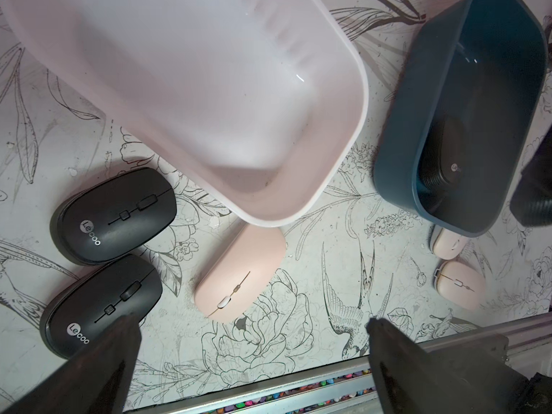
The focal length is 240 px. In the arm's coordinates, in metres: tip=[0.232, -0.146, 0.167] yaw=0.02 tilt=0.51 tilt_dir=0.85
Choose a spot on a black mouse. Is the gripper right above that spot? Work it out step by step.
Black mouse: at (120, 290)
Going straight down, the gripper lands at: (199, 231)
Gap right in the picture: about -0.070 m
Gap up in the picture: about -0.038 m
Picture right, in the arm's axes = (cos(yaw), sin(yaw)) = (cos(0.02), sin(0.02)) = (1.000, 0.020)
Picture up, in the arm's axes = (-sin(yaw), cos(yaw)) = (-0.020, 1.000)
Move = gap right * picture right + gap up * picture up = -0.070 * (1.000, 0.020) + (-0.038) * (-0.020, 1.000) = (-0.069, -0.039) m
Target = tip + move = (0.232, -0.146) + (-0.069, -0.039) = (0.163, -0.185) m
Distance to move = sqrt((-0.069)^2 + (-0.039)^2) = 0.079 m
Lined up (within 0.02 m)? 0.079 >= 0.02, so no
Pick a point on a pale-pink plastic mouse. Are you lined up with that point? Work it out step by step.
Pale-pink plastic mouse: at (460, 283)
Going straight down, the gripper lands at: (199, 231)
Gap right in the picture: about 0.371 m
Gap up in the picture: about -0.097 m
Picture right, in the arm's axes = (cos(yaw), sin(yaw)) = (cos(0.02), sin(0.02)) = (1.000, 0.020)
Picture up, in the arm's axes = (-sin(yaw), cos(yaw)) = (-0.020, 1.000)
Move = gap right * picture right + gap up * picture up = 0.371 * (1.000, 0.020) + (-0.097) * (-0.020, 1.000) = (0.373, -0.090) m
Target = tip + move = (0.232, -0.146) + (0.373, -0.090) = (0.605, -0.236) m
Distance to move = sqrt(0.373^2 + (-0.090)^2) = 0.384 m
Lined up (within 0.02 m)? 0.384 >= 0.02, so no
